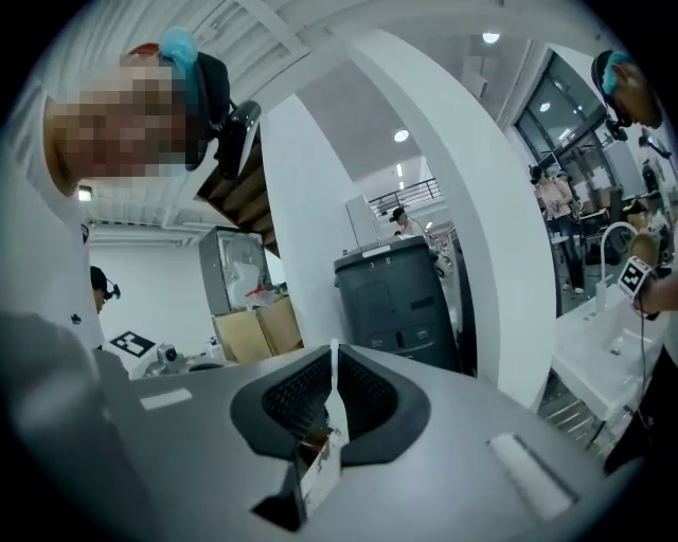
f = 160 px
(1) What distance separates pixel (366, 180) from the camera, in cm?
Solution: Its depth is about 494.0 centimetres.
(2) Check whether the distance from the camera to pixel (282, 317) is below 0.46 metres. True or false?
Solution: False
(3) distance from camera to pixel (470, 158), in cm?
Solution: Its depth is about 30.8 centimetres.
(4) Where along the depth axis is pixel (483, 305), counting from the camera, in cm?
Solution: Around 42.4 centimetres.
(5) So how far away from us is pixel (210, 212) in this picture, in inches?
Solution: Approximately 76.6 inches.
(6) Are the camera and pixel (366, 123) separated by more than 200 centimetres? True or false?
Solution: True
